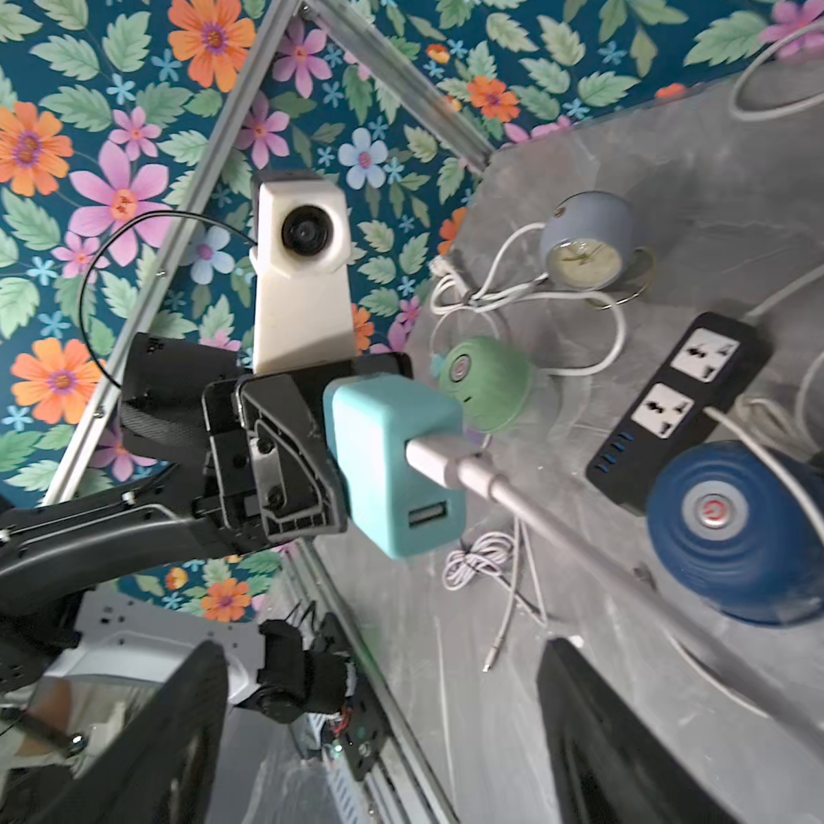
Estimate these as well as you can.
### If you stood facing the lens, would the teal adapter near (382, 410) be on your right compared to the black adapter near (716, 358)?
yes

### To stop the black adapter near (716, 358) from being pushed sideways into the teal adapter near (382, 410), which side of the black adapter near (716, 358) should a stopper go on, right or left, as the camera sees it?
left

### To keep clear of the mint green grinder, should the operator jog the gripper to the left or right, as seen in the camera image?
left

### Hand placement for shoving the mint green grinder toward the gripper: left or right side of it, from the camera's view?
right

